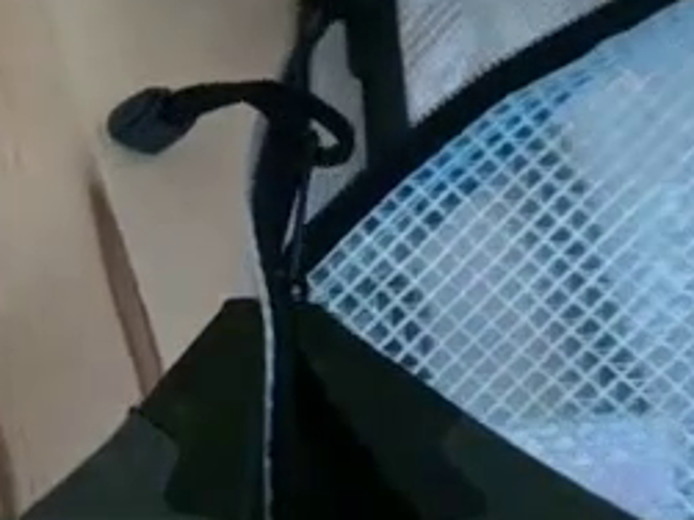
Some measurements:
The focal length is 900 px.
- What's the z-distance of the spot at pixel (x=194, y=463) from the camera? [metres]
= 0.07
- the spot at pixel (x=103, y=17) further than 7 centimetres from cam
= yes
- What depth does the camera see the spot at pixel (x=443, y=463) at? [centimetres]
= 7
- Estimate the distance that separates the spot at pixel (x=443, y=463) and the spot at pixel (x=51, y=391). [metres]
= 0.10
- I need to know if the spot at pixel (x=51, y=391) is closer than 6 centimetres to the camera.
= no
